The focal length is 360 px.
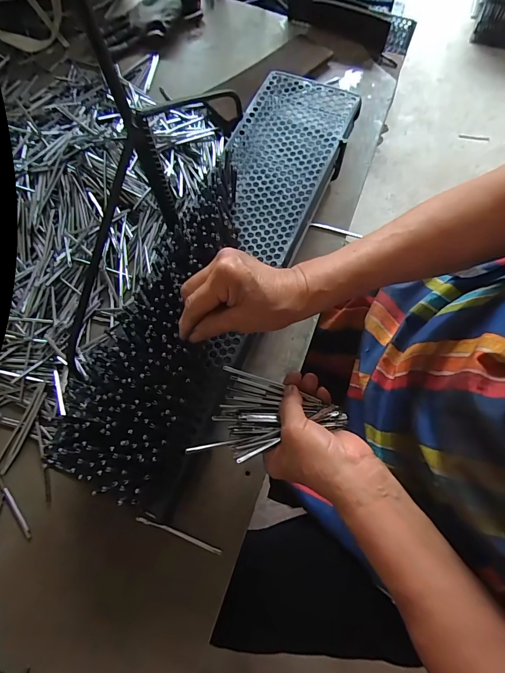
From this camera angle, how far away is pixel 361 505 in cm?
27.6

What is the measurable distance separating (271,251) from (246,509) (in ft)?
1.031

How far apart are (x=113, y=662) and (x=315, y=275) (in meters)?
0.455

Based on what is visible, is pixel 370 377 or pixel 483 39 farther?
pixel 483 39

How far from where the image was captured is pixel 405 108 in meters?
1.298

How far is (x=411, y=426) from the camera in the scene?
341 millimetres

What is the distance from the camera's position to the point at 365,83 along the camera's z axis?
0.628 metres

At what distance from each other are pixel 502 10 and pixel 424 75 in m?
0.342

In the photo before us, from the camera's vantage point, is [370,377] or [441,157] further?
[441,157]

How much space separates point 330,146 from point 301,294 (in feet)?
0.971

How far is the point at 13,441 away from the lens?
45.1 centimetres

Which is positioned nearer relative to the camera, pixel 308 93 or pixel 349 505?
pixel 349 505

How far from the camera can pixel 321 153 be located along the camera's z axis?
49.2cm

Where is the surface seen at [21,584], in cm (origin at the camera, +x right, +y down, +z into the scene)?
(-25.8, 27.6, 40.0)

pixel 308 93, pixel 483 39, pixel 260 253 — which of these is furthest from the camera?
pixel 483 39

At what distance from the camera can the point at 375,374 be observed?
0.441 metres

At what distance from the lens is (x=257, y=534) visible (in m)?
0.510

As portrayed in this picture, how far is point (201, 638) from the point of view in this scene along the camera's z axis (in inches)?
15.78

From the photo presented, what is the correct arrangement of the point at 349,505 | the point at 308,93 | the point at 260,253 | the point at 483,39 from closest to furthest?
the point at 349,505 → the point at 260,253 → the point at 308,93 → the point at 483,39

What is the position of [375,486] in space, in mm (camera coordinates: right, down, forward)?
(99, 120, 287)

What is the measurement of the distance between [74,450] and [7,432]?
19.1 centimetres

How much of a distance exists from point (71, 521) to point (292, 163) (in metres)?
0.534

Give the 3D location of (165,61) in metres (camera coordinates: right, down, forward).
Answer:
(-0.158, -0.499, 0.651)
